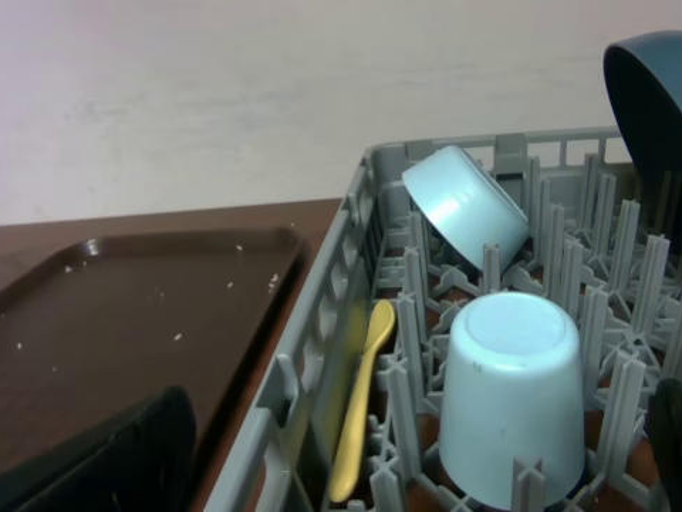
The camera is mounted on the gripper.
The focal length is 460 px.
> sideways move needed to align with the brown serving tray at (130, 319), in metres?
left: 0.261
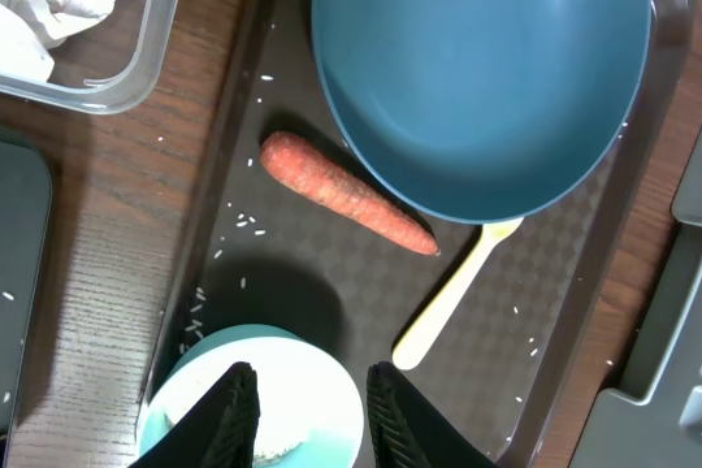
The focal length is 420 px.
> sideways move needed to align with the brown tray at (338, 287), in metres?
right: 0.020
